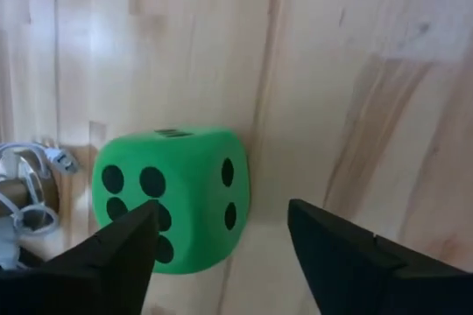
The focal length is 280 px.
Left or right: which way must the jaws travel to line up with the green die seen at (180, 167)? My answer: left.
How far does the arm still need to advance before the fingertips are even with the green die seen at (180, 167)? Something like 3.8 centimeters.
